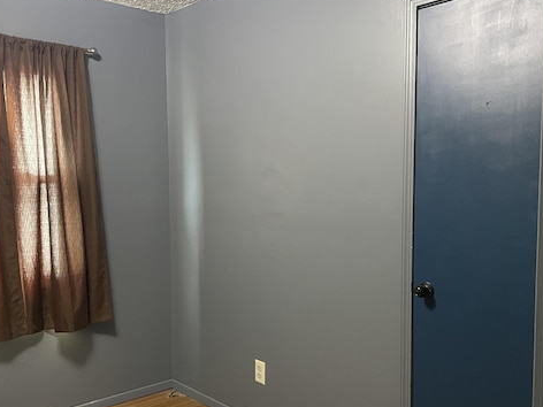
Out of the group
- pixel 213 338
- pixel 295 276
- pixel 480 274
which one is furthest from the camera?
pixel 213 338

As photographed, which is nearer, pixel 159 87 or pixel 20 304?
pixel 20 304

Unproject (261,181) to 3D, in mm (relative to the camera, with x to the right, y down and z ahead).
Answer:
(-52, -120, 2952)

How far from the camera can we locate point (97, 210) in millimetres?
3236

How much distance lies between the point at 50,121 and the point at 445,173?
2128mm

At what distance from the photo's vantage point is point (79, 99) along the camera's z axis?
10.3 feet

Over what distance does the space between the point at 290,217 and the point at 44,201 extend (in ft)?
4.48

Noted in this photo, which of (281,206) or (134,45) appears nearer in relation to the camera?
(281,206)

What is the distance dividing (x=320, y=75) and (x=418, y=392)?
149 cm

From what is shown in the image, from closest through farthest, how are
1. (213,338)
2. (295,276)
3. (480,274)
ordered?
1. (480,274)
2. (295,276)
3. (213,338)

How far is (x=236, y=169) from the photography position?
3.11m

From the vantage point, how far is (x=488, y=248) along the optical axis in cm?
201

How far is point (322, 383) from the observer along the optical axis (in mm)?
2648

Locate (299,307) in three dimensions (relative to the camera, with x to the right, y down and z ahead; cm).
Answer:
(14, 53, 275)

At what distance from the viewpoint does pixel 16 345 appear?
301 centimetres

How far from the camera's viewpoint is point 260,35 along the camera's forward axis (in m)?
2.93

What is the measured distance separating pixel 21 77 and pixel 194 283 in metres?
1.53

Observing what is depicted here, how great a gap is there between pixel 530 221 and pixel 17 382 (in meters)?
2.74

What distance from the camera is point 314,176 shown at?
265 cm

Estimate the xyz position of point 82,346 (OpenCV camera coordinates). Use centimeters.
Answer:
(-114, 86, 326)

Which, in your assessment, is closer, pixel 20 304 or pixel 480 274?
pixel 480 274

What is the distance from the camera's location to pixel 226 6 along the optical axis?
3143 mm

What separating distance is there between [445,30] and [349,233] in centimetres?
94
